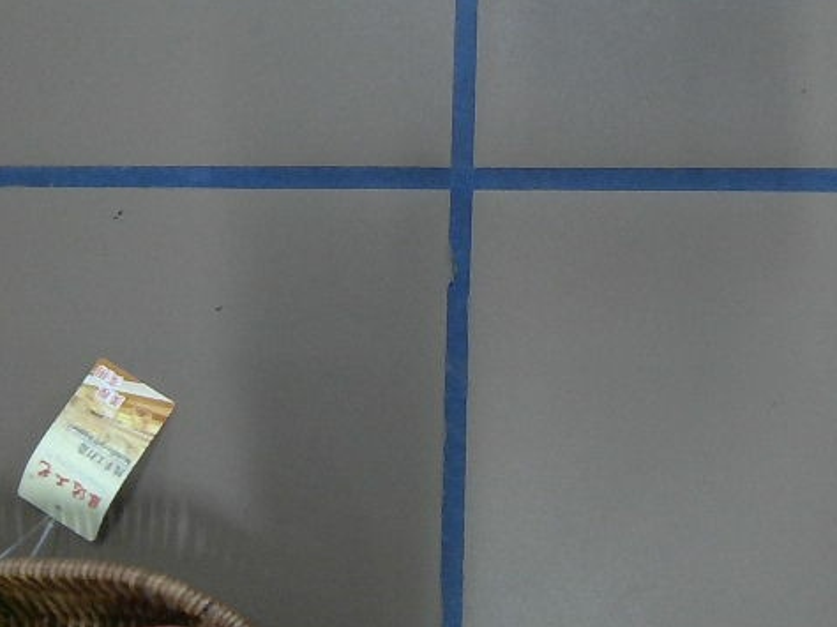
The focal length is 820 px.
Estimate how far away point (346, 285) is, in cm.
36.6
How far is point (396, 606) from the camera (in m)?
0.358
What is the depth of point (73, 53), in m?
0.382
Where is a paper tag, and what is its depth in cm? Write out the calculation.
Location: (96, 449)
Endpoints: (51, 518), (133, 378)
Size in pixels = √((133 − 51)² + (518 − 378)²) = 162 px
Actual size ≈ 7.2 cm
Distance from the camera = focal length × actual size / size in pixels = 820 × 7.2 / 162 = 36.4 cm
